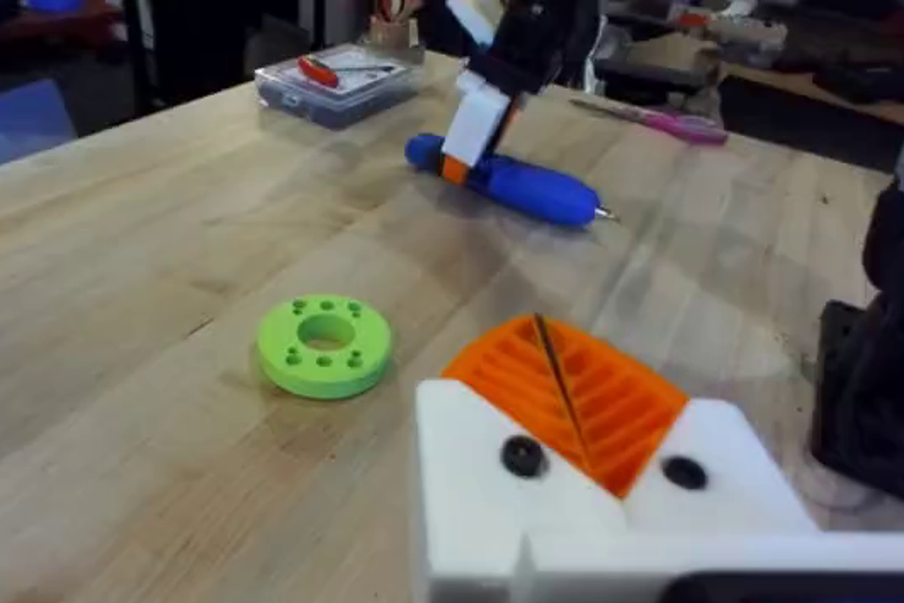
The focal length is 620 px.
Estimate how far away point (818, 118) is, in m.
1.624
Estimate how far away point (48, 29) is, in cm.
135.2
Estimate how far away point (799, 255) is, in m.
0.588
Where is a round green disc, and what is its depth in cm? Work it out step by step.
Location: (325, 333)
Edge pixels: (259, 346), (389, 346)
Size in pixels = 389 - 259 = 130 px
Actual size ≈ 8.4 cm
Depth = focal length × actual size / size in pixels = 620 × 8.4 / 130 = 40.1 cm
